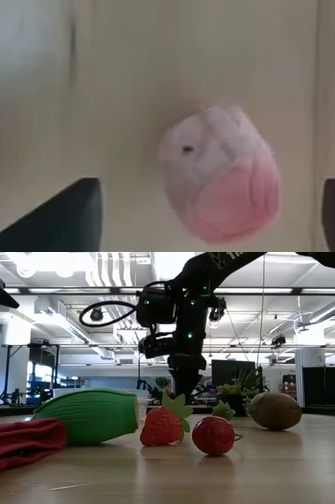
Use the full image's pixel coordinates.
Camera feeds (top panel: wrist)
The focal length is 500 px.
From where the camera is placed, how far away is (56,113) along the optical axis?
128 mm

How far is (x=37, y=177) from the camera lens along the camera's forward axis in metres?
0.131

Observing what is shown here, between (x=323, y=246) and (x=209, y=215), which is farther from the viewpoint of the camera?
(x=323, y=246)

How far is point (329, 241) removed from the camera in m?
0.104

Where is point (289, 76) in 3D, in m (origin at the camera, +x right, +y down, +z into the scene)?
(0.033, -0.013, 0.134)

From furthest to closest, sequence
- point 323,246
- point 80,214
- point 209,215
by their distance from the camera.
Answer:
point 323,246
point 209,215
point 80,214

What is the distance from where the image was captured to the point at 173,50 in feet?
0.421

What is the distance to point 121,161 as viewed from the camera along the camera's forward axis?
5.23 inches

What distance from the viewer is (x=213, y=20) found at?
0.128 metres

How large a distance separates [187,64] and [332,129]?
0.045 meters

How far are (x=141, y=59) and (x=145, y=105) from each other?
12mm

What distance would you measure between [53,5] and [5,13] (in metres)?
0.011

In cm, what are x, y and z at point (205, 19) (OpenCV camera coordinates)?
(1.0, -2.7, 12.8)

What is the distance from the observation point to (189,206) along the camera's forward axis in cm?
11.4

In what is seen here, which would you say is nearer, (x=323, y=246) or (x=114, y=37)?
(x=114, y=37)

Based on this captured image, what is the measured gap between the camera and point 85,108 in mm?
129

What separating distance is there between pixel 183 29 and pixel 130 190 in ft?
0.146
